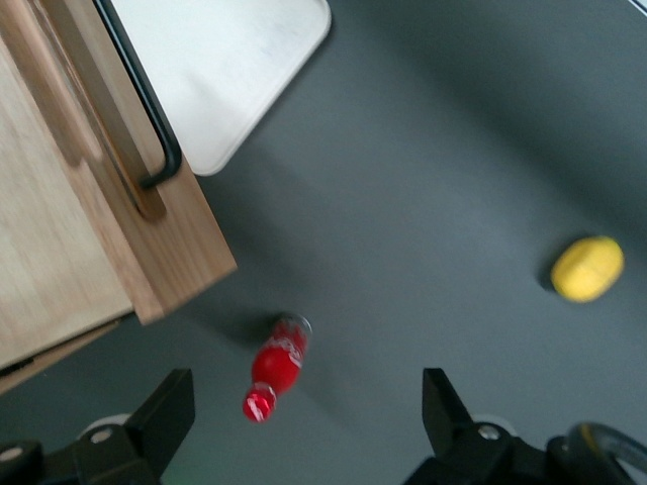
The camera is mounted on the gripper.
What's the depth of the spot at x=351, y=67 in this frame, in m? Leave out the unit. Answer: 0.479
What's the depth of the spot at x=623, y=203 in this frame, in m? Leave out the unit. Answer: 0.484
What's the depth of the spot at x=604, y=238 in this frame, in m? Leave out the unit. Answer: 0.464
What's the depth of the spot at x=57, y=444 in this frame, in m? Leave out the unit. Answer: 0.610
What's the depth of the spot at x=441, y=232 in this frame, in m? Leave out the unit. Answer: 0.506
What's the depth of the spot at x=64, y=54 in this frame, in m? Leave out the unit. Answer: 0.222
